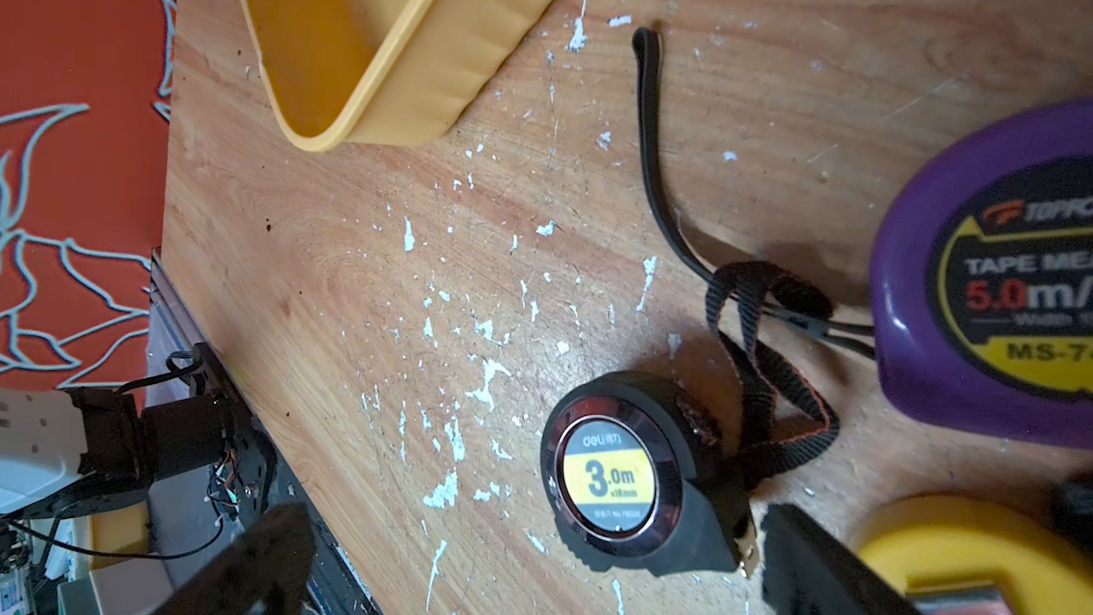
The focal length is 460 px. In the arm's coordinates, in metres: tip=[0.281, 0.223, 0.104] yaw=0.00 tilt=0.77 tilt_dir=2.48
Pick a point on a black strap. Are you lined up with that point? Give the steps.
Black strap: at (774, 447)
Spot straight below the gripper: (658, 446)
Gap right in the picture ≈ 0.026 m
Gap up in the picture ≈ -0.003 m
Picture right, in the arm's axes = (cos(yaw), sin(yaw)) = (cos(0.00), sin(0.00)) = (1.000, 0.000)
Picture up, in the arm's axes = (-sin(yaw), cos(yaw)) = (0.000, 1.000)
Move = gap right × picture right + gap up × picture up = 0.026 × (1.000, 0.000) + (-0.003) × (0.000, 1.000) = (0.026, -0.003) m
Goal = tip + move = (0.281, 0.223) + (0.026, -0.003) = (0.307, 0.220) m
Length of the move = √(0.026² + (-0.003)²) = 0.026 m
Lined up (within 0.02 m)? 0.026 ≥ 0.02, so no
